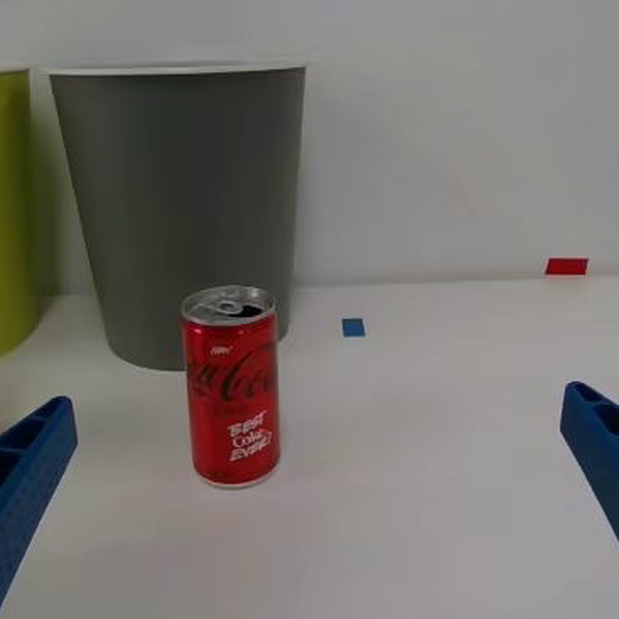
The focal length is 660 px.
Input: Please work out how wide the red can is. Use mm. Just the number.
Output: 50
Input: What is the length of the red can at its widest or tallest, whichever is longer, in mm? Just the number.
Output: 113
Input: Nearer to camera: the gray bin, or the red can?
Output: red can
